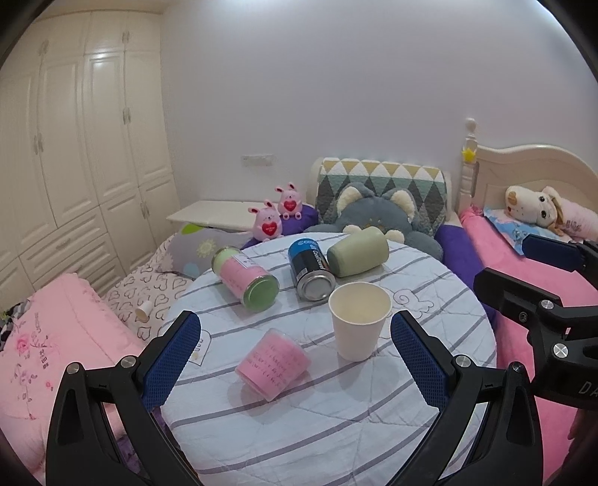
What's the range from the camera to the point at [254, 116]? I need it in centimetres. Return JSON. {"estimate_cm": 130.5}
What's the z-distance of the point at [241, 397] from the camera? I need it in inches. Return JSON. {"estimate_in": 8.9}
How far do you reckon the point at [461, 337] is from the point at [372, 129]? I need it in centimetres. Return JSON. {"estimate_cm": 113.3}
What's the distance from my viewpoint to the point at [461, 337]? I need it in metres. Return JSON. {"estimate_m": 0.255}
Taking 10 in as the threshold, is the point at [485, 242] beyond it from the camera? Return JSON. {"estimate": true}
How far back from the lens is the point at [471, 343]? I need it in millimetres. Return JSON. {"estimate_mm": 241}
